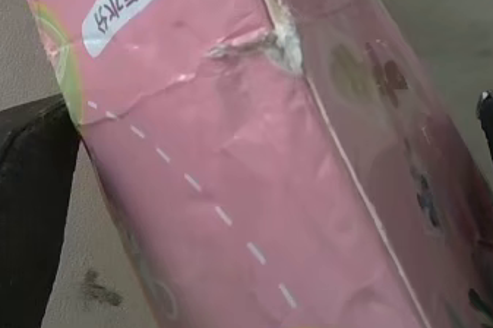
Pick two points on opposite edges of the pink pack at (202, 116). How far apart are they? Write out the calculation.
Actual size ≈ 5.2 cm
Edge pixels: (94, 168), (396, 25)
Size in the image = √((396 - 94)² + (168 - 25)²) = 334 px
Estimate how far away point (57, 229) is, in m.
0.09
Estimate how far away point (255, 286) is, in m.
0.07
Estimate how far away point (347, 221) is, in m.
0.06
